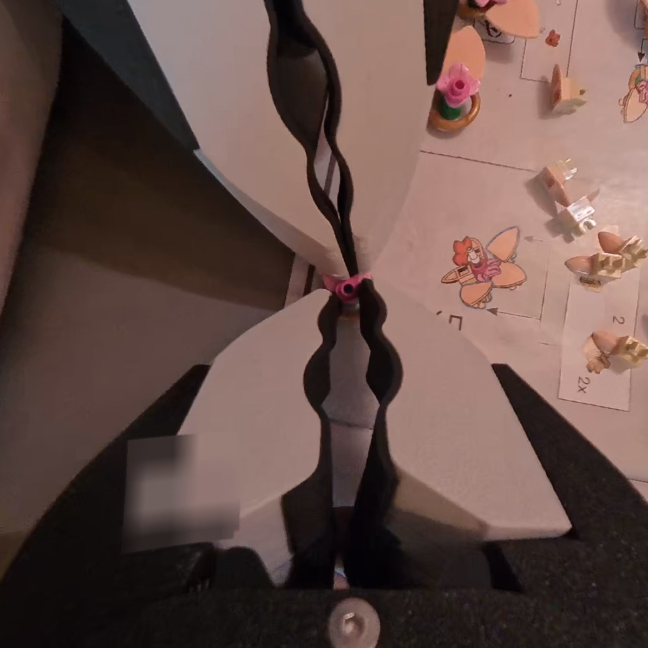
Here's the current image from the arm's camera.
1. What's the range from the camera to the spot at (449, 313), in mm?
Maybe 149 millimeters.
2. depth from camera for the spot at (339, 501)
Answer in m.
Roughly 0.143 meters.
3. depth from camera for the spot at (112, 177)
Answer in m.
Close to 0.165 meters.
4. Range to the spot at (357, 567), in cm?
Its depth is about 13.9 centimeters.
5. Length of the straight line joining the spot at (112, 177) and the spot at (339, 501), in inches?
~5.5 inches
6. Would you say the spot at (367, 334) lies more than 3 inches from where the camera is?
Yes.
